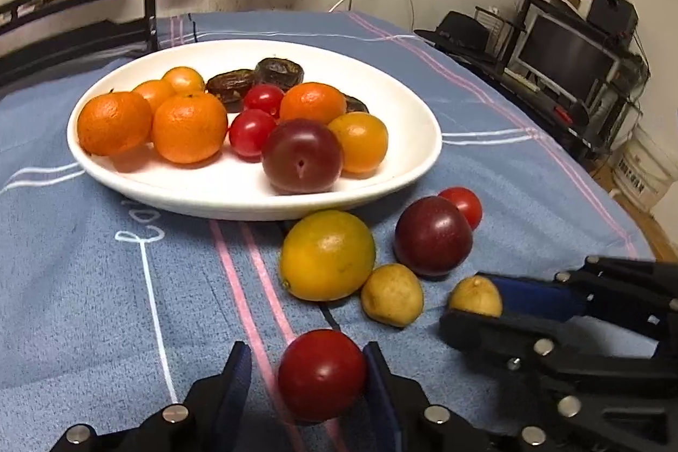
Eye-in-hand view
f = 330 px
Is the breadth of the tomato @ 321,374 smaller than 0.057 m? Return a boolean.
True
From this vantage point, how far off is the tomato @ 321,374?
Roughly 0.100 m.
